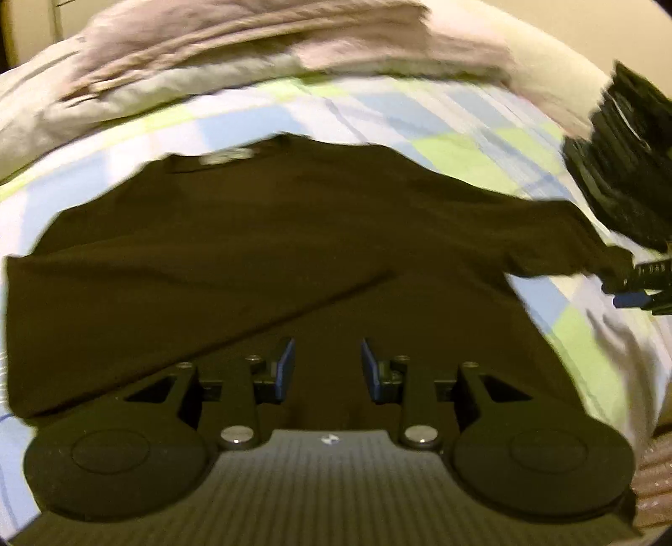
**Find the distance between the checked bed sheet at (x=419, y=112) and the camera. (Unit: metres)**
0.519

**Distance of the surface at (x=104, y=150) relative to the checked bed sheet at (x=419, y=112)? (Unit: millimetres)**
544

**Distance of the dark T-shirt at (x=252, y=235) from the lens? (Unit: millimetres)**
296

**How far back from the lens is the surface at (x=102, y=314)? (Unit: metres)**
0.224

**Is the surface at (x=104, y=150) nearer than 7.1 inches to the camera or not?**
no

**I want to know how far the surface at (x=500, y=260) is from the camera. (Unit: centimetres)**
32.4

